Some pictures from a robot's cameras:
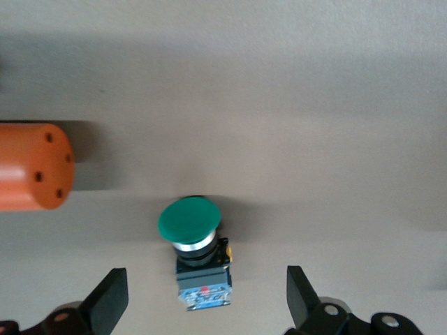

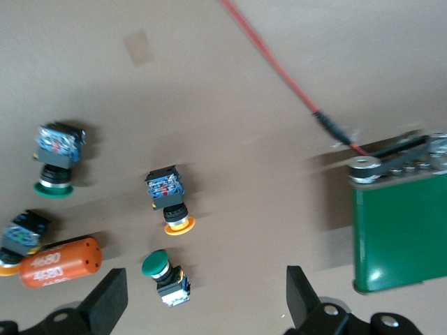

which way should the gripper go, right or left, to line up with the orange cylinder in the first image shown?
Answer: Left
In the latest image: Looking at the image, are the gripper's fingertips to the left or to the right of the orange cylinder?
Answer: Right
